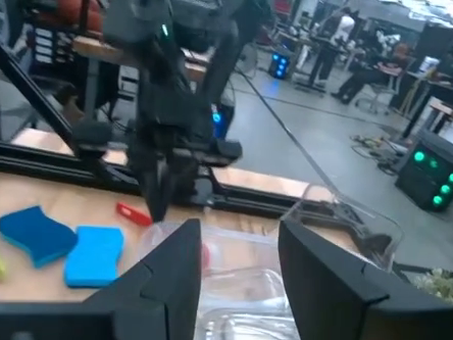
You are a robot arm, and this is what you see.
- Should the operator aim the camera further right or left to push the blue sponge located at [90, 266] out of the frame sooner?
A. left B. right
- B.
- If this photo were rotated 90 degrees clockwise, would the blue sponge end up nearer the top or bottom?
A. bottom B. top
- B.
